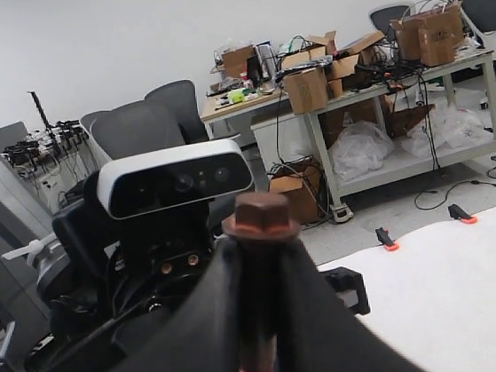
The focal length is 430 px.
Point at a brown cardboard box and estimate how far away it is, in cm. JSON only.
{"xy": [305, 86], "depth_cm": 208.9}
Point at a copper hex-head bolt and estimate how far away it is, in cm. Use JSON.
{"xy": [262, 217], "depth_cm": 10.5}
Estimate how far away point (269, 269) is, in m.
0.106
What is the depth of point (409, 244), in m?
0.664
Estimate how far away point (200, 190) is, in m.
0.185
